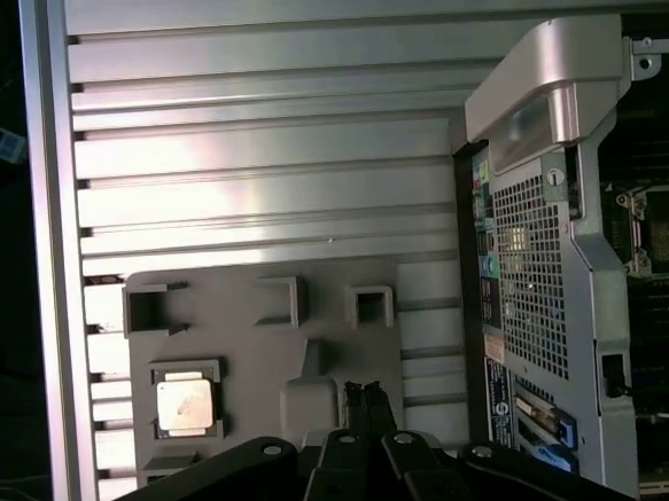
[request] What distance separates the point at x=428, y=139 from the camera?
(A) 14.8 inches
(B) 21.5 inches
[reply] (A) 14.8 inches
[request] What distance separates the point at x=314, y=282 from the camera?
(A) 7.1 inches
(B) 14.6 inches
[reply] (B) 14.6 inches
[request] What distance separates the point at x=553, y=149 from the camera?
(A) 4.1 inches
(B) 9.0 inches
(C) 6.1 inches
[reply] (B) 9.0 inches
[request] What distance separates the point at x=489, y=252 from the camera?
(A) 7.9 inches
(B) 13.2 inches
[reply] (B) 13.2 inches
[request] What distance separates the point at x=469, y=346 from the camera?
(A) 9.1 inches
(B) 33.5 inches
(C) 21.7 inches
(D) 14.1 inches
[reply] (D) 14.1 inches
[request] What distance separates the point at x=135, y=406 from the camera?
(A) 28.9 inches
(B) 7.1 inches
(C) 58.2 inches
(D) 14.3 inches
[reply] (D) 14.3 inches
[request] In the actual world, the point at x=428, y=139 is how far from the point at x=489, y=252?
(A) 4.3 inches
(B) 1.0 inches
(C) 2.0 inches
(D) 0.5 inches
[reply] (A) 4.3 inches
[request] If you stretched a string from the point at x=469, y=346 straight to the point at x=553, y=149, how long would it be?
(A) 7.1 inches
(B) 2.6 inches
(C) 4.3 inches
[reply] (A) 7.1 inches
